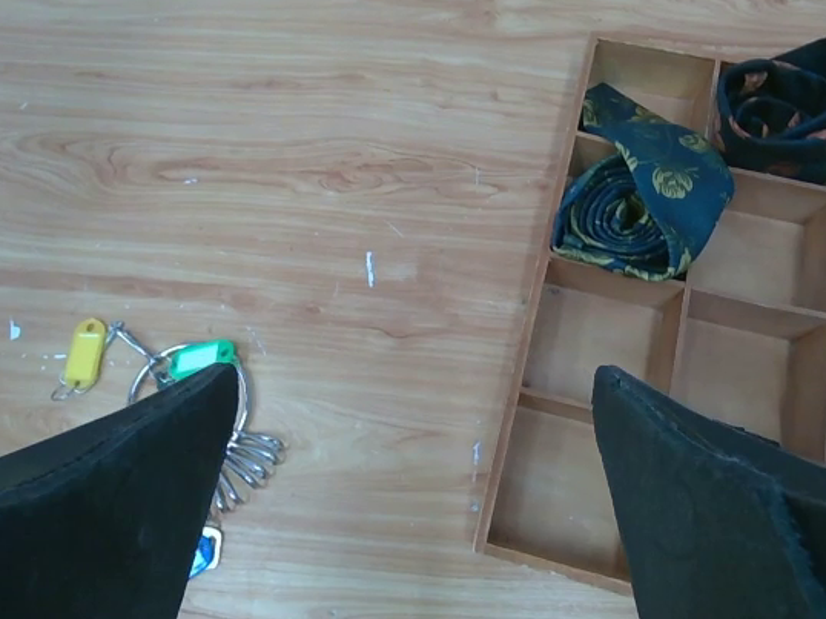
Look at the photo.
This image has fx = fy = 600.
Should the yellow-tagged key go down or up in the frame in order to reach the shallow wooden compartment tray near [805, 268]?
Up
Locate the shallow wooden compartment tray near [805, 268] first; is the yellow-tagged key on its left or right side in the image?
Left
